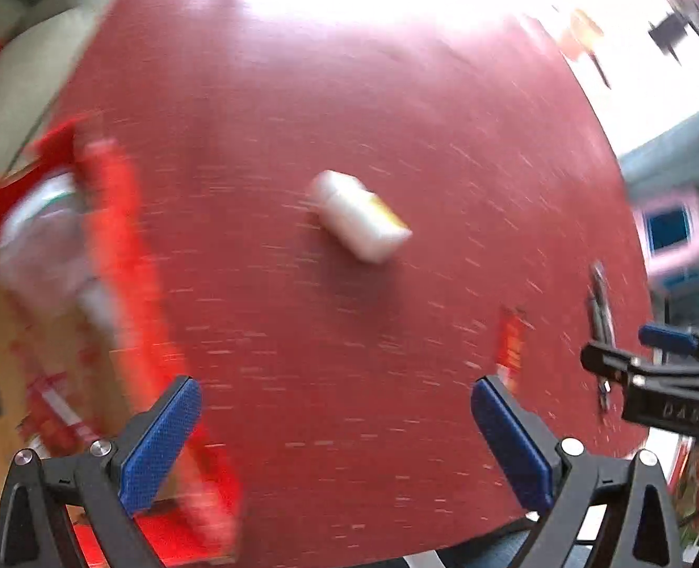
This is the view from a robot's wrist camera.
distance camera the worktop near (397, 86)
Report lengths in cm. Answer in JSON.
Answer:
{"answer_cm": 26.8}
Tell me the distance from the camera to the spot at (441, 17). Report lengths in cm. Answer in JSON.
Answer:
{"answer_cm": 30.8}
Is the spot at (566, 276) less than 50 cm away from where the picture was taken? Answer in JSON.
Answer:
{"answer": true}
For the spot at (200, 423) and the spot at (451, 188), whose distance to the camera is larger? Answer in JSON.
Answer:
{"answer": "spot at (451, 188)"}
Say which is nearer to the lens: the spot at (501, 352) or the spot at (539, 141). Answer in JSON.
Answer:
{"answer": "spot at (501, 352)"}
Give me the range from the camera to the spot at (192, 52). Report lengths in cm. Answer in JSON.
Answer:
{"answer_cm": 24.1}
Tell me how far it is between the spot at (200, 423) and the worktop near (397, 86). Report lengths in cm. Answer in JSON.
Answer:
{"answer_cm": 33.5}
